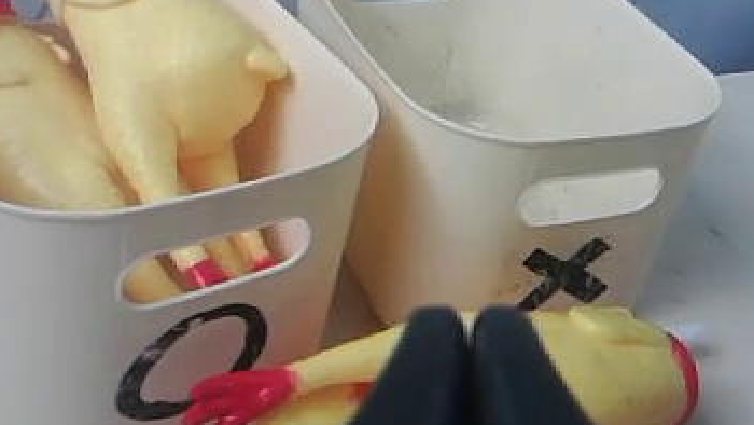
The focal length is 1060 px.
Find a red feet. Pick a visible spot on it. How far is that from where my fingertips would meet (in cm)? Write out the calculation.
Where the fingertips would meet: pixel (475, 381), depth ~ 12.0 cm
Red feet: pixel (231, 400), depth ~ 42.6 cm
Forward = object depth - fingertip depth = 42.6 - 12.0 = 30.6 cm
Right of the fingertips ~ -9.3 cm
Down from the fingertips ~ 8.9 cm
Total distance = sqrt(forward**2 + right**2 + down**2) = sqrt(30.6**2 + (-9.3)**2 + 8.9**2) = 33.2 cm
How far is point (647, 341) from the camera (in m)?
0.477
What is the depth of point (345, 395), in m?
0.455
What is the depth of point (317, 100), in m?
0.503
